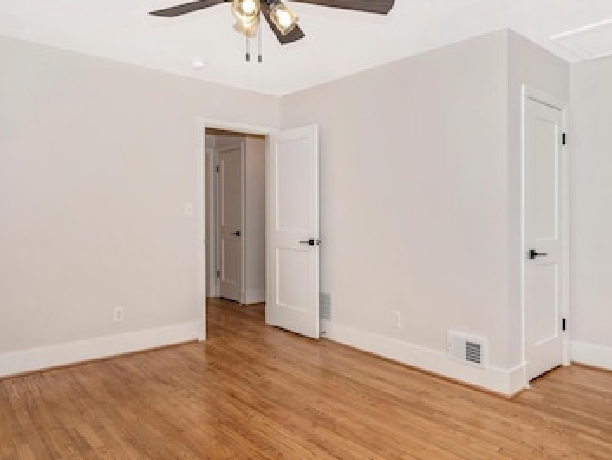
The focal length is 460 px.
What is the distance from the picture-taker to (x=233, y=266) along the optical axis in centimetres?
682

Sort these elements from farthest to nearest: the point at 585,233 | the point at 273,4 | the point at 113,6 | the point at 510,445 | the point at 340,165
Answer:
the point at 340,165 → the point at 585,233 → the point at 113,6 → the point at 510,445 → the point at 273,4

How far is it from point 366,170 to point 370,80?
82cm

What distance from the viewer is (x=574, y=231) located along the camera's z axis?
145 inches

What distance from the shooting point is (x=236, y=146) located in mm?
6708

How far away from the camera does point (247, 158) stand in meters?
6.55

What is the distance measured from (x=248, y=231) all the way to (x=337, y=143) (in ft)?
8.22

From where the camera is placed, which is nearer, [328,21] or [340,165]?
[328,21]

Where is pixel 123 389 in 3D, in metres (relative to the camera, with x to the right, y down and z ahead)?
(-1.29, 1.14, 3.45)

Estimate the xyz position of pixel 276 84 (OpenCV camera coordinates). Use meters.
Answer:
(-0.28, -1.52, 4.72)

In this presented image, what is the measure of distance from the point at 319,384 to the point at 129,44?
3.02 metres

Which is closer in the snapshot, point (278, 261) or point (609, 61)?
point (609, 61)

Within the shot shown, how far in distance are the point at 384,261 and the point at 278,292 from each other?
1.51 m

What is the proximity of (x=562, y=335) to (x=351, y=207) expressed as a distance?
2.15m

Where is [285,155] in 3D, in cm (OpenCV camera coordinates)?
(-20, -81, 492)

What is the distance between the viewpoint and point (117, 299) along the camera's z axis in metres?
4.19

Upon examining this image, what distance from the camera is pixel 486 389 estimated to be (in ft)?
10.5

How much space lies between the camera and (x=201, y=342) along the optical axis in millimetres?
4566

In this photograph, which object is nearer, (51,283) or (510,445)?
(510,445)

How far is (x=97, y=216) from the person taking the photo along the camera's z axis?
160 inches

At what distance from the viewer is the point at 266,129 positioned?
505 cm

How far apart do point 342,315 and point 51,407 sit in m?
2.42

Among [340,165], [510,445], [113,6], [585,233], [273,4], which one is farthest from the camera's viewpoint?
[340,165]
